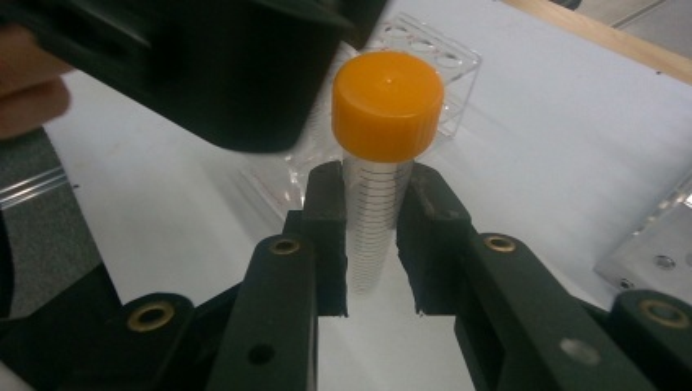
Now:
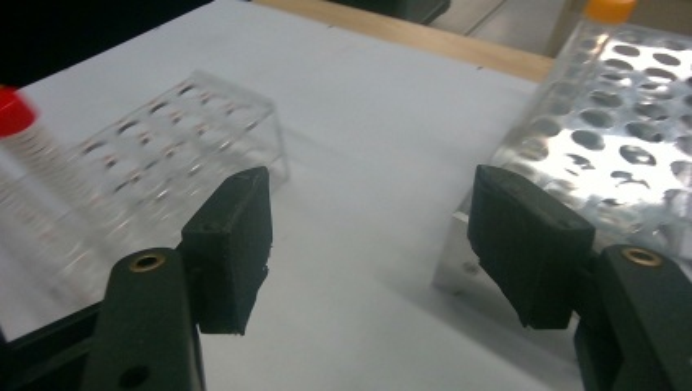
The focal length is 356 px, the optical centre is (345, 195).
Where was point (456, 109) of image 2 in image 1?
[628, 110]
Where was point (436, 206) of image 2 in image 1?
[601, 199]
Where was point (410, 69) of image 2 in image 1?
[579, 59]
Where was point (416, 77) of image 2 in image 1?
[586, 68]
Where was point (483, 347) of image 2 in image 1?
hidden
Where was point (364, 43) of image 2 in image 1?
[530, 22]
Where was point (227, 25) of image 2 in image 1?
out of view
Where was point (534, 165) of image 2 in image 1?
out of view
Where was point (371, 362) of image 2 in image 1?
hidden
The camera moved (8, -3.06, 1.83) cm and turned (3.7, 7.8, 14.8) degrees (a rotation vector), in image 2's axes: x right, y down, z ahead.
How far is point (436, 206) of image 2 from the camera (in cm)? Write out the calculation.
In image 1: (601, 199)
Lens distortion: small
Without the rotation = (601, 199) rotated by (-3.7, -7.8, -14.8) degrees = (530, 166)
Disparity in x = 530 - 436 = 94 px
Pixels from centre = 530 - 345 = 185 px
Depth = (focal length × move right - pixels from centre × move ahead) / disparity = (356 × 8 - 185 × 1.83) / 94 = (2848 - 338.55) / 94 = 2509.45 / 94 = 26.7 cm
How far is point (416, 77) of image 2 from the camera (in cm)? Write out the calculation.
In image 1: (586, 68)
Lens distortion: small
Without the rotation = (586, 68) rotated by (-3.7, -7.8, -14.8) degrees = (484, 55)
Disparity in x = 484 - 416 = 68 px
Pixels from centre = 484 - 345 = 139 px
Depth = (focal length × move right - pixels from centre × move ahead) / disparity = (356 × 8 - 139 × 1.83) / 68 = (2848 - 254.37) / 68 = 2593.63 / 68 = 38.1 cm
